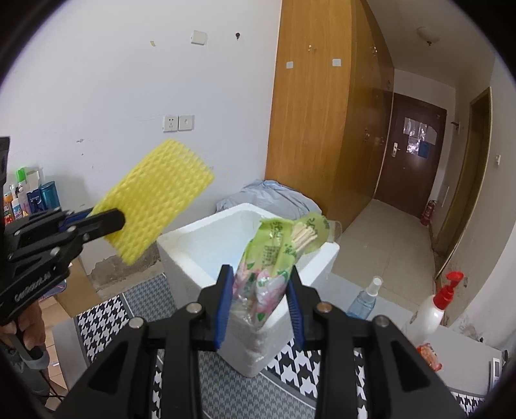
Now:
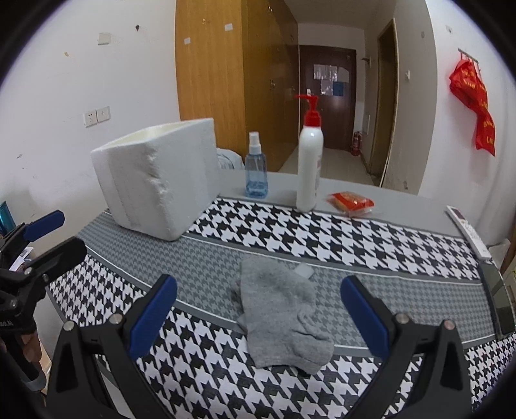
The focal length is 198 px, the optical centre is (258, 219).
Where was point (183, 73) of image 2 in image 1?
[280, 100]
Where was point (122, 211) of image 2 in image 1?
hidden
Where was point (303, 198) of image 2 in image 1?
hidden
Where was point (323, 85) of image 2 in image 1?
[411, 142]
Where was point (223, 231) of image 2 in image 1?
[304, 380]
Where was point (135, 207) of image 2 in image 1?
hidden
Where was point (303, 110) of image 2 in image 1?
[386, 163]
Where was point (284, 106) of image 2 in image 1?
[371, 158]
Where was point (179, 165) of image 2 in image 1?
[286, 327]
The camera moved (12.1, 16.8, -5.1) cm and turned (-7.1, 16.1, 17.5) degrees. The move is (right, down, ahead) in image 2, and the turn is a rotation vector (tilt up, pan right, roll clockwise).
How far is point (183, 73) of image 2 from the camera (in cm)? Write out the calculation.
In image 1: (280, 100)
Lens distortion: too large to triangulate
Depth by eye: about 115.3 cm
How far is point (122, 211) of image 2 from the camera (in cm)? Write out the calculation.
In image 1: hidden, so can't triangulate
Depth by eye: about 29.0 cm
